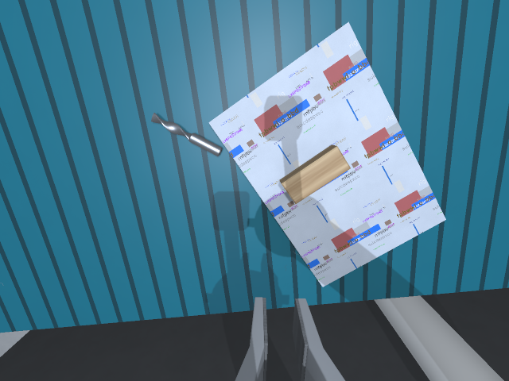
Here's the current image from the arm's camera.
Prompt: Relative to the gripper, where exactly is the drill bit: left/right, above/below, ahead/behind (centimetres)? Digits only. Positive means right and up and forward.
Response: (-8.7, 8.8, 15.4)

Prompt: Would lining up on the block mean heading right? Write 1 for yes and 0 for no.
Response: 1

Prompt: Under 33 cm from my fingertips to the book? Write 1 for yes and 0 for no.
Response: 1

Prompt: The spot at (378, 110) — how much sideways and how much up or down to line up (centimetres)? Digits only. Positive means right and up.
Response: (11.4, 11.5)

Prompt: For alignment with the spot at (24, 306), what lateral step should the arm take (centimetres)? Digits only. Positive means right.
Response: -33.4

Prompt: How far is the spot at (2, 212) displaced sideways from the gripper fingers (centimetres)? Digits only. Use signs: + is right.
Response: -32.6

